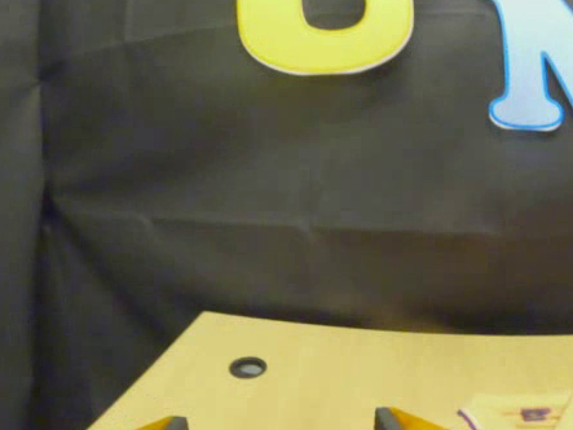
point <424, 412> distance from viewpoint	46.6 centimetres
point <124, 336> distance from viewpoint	89.1 centimetres
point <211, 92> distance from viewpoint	73.5 centimetres
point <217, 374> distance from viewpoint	57.3 centimetres
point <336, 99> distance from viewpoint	67.0 centimetres
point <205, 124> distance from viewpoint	74.5 centimetres
